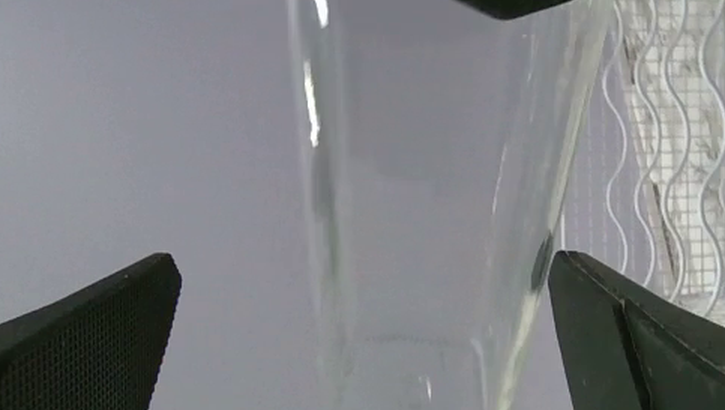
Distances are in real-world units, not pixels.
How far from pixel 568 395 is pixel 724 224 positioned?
222 mm

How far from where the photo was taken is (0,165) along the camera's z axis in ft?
2.22

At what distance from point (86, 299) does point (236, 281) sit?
1.800ft

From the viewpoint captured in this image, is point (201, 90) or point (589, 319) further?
point (201, 90)

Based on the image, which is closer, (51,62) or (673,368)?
(673,368)

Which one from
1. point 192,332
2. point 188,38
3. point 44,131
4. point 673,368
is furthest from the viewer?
point 188,38

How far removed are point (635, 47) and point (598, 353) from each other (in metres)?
0.67

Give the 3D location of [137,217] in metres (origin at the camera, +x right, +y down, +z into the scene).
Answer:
(-0.226, 0.012, 0.667)

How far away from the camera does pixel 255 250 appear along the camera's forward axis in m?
0.67

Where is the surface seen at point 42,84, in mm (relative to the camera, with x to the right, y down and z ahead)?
(-342, -129, 709)

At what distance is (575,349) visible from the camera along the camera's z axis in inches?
4.99

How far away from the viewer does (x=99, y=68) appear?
720 millimetres

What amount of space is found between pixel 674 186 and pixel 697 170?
0.145ft

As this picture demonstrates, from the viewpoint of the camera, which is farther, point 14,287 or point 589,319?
point 14,287

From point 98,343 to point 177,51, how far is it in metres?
0.67

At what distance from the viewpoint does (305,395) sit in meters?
0.62

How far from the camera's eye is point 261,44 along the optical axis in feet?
2.43

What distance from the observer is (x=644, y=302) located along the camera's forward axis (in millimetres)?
108

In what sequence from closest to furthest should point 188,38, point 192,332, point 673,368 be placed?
1. point 673,368
2. point 192,332
3. point 188,38

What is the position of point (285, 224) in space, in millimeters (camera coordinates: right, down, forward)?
(-78, 20, 675)

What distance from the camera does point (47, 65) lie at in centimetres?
71.6

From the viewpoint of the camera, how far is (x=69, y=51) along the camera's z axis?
0.72 m

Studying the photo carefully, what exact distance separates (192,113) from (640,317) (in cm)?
65.9
